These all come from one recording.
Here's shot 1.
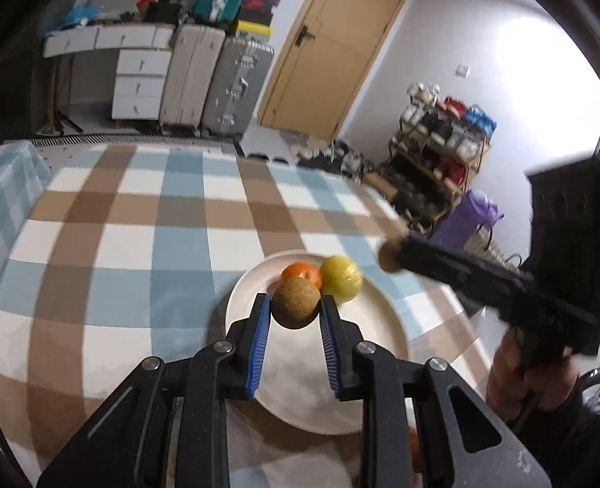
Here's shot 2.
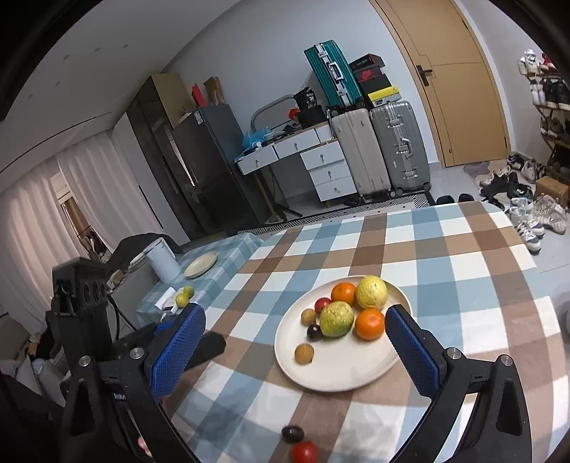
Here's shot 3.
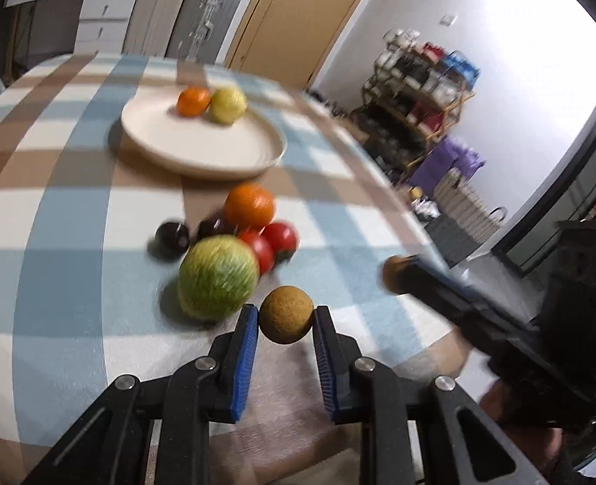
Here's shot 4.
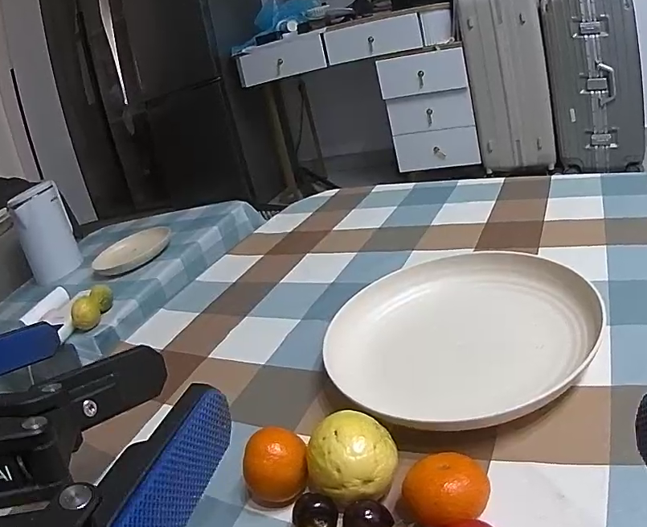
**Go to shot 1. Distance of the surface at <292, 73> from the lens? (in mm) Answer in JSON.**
{"value_mm": 1781}

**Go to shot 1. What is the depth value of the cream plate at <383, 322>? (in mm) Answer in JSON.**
{"value_mm": 268}

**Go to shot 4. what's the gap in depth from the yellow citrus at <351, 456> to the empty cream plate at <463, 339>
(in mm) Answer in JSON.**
{"value_mm": 117}

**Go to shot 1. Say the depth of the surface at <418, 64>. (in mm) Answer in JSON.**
{"value_mm": 1548}

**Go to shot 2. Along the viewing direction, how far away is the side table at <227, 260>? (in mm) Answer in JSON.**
{"value_mm": 965}

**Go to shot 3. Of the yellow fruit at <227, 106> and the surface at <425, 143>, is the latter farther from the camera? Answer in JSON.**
{"value": true}

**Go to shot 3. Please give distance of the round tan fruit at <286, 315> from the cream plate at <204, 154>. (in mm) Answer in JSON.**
{"value_mm": 219}

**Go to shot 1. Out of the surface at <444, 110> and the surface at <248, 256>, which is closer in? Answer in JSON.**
{"value": "surface at <248, 256>"}

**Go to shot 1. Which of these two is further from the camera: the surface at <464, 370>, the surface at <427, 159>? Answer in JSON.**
{"value": "surface at <427, 159>"}

